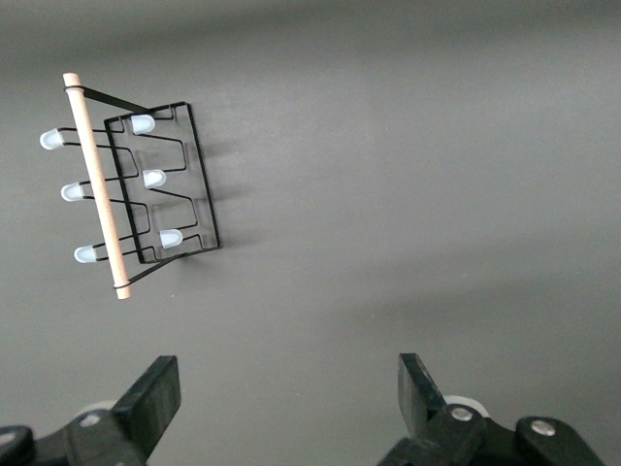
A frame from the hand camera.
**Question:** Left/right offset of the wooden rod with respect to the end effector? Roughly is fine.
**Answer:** Just about 24 cm to the left.

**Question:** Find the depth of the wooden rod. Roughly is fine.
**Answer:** It's about 38 cm away.

